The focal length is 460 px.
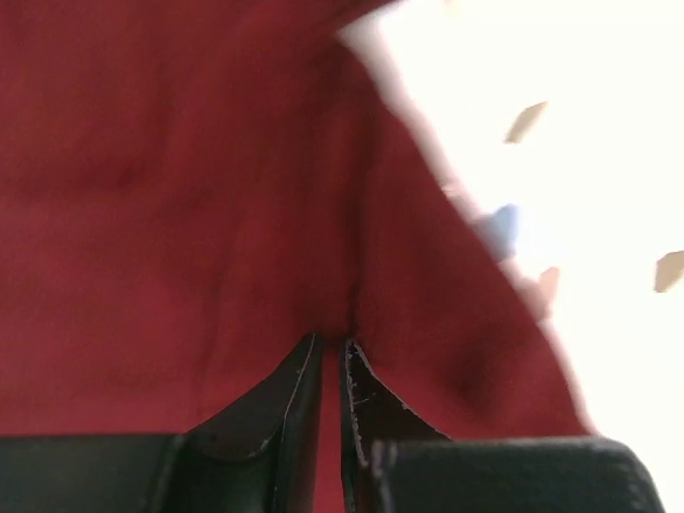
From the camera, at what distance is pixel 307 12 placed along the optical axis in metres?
0.111

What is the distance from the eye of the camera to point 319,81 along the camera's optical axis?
118 millimetres

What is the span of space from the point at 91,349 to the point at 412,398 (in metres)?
0.102

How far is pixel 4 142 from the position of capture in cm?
12.0

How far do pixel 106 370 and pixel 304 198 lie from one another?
0.084 metres

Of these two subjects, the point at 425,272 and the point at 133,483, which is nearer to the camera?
the point at 133,483

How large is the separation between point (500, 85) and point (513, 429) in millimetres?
109

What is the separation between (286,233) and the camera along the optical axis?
0.429 ft

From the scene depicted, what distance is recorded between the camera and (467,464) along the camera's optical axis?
0.103 feet

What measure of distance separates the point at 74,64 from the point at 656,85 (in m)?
0.151

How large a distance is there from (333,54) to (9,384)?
141 millimetres

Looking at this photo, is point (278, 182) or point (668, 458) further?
point (668, 458)

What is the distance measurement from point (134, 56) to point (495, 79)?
0.303ft

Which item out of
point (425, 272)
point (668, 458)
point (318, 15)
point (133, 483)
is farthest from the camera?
point (668, 458)

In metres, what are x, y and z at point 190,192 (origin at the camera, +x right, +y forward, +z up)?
(-0.041, 0.125, 0.017)

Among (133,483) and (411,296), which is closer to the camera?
(133,483)

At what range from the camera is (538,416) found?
0.498 feet

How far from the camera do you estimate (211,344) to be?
0.142 m

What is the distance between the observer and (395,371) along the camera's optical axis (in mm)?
144

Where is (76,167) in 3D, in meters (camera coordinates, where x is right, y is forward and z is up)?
(-0.070, 0.122, 0.024)

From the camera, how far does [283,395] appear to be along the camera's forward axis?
92mm

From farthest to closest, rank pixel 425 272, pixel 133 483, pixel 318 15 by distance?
1. pixel 425 272
2. pixel 318 15
3. pixel 133 483

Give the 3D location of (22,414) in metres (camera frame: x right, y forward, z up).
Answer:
(-0.104, 0.149, -0.052)
